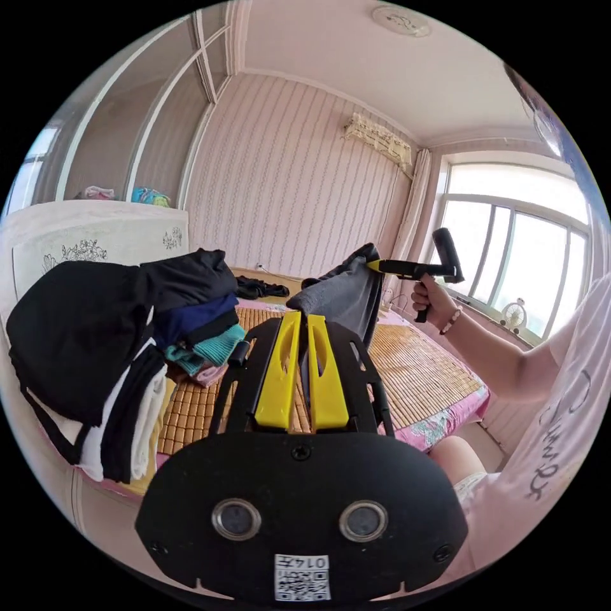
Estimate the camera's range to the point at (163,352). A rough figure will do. 37 centimeters.
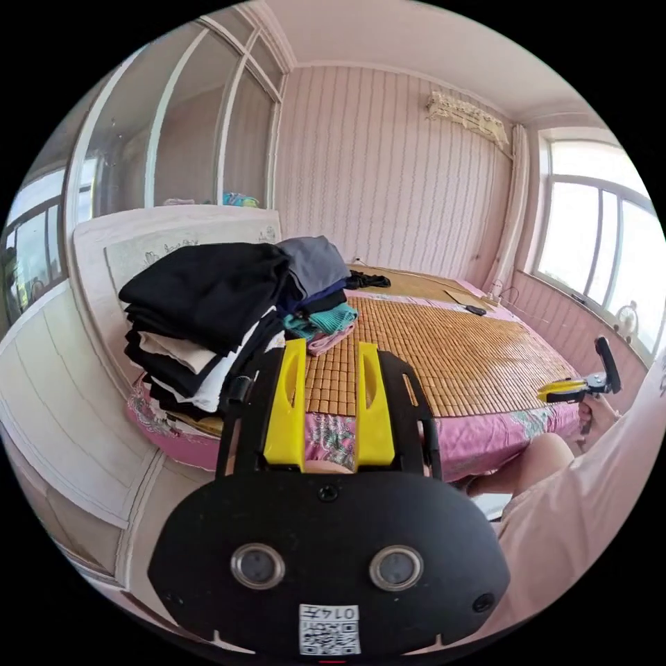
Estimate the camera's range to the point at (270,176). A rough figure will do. 151 centimeters.
